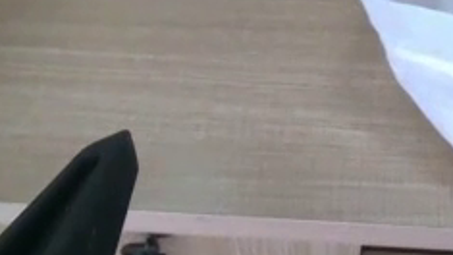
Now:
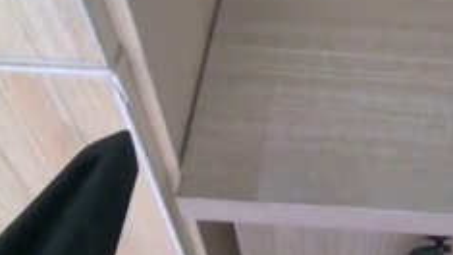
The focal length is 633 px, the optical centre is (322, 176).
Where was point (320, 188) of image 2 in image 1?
[10, 185]
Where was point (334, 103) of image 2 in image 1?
[49, 101]
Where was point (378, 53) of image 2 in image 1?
[110, 51]
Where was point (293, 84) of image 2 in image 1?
[16, 82]
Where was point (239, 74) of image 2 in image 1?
out of view
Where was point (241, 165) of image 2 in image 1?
out of view
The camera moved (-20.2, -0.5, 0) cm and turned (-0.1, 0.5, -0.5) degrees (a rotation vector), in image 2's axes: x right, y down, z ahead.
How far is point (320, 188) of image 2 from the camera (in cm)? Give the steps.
Match in image 1: (10, 185)
Lens distortion: small
Corrected for the turn = (10, 185) rotated by (0.1, -0.5, 0.5) degrees = (3, 181)
Parallax in x = 3 - 320 = -317 px
Pixels from centre = 3 - 322 = -319 px
Depth = (focal length * move right - pixels from centre * move ahead) / parallax = (633 * (-20.2) - (-319) * 0) / (-317) = (-12786.6 - 0) / (-317) = -12786.6 / (-317) = 40.3 cm
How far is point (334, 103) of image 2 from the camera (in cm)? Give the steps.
Match in image 1: (49, 101)
Lens distortion: small
Corrected for the turn = (49, 101) rotated by (0.1, -0.5, 0.5) degrees = (43, 97)
Parallax in x = 43 - 334 = -291 px
Pixels from centre = 43 - 322 = -279 px
Depth = (focal length * move right - pixels from centre * move ahead) / parallax = (633 * (-20.2) - (-279) * 0) / (-291) = (-12786.6 - 0) / (-291) = -12786.6 / (-291) = 43.9 cm
